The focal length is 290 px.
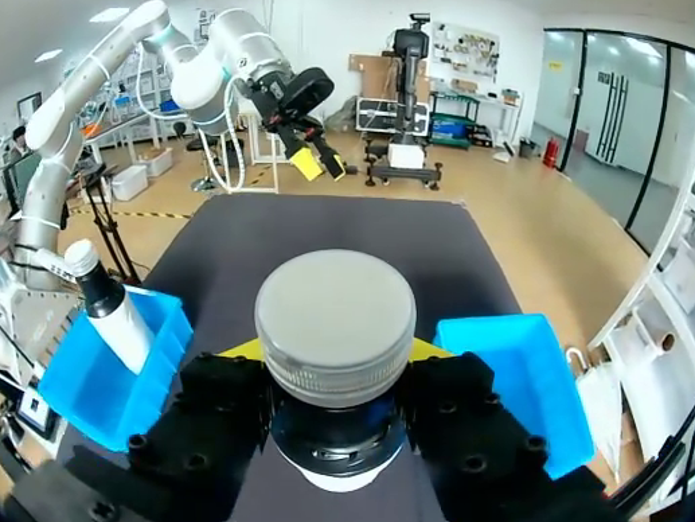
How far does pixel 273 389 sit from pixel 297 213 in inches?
22.33

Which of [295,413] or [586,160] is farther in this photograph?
[586,160]

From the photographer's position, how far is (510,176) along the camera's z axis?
9.384 feet

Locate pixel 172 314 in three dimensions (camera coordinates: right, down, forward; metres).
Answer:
(-0.223, 0.073, 0.311)

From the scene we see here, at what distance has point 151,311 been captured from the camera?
1.129ft

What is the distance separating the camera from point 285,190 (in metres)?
2.392

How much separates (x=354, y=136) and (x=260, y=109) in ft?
11.712

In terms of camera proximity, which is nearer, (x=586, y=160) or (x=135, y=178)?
(x=135, y=178)

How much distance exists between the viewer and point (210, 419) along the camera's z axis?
6.5 cm

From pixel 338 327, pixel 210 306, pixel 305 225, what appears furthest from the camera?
pixel 305 225

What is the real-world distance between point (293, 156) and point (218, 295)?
10.15 inches

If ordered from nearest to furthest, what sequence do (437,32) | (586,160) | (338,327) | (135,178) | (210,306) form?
(338,327)
(210,306)
(135,178)
(586,160)
(437,32)

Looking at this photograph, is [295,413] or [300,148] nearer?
[295,413]

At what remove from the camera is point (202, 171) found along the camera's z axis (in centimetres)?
259.2

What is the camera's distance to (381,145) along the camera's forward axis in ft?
9.119

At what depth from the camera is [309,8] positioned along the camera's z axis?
2.813m

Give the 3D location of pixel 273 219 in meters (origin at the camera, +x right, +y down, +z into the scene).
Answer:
(-0.164, -0.089, 0.612)

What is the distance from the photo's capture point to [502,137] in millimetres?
3779

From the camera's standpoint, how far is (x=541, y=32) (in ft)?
8.734

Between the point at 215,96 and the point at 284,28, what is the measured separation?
4056 millimetres

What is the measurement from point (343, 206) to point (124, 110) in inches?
127.94

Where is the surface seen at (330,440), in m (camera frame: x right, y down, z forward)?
(-0.007, 0.068, 0.092)

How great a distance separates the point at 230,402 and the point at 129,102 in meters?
3.560
